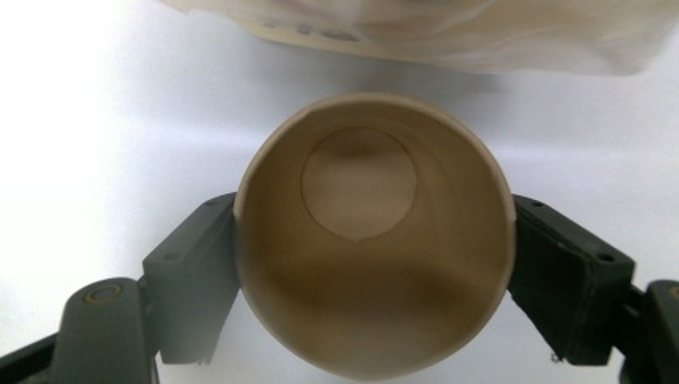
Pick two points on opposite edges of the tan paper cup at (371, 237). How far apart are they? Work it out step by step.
Actual span ≈ 6.5 cm
Edges: (237, 237), (513, 237)
Apparent span = 513 − 237 = 276 px
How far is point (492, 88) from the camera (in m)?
0.17
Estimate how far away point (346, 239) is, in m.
0.16
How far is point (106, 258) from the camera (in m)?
0.20
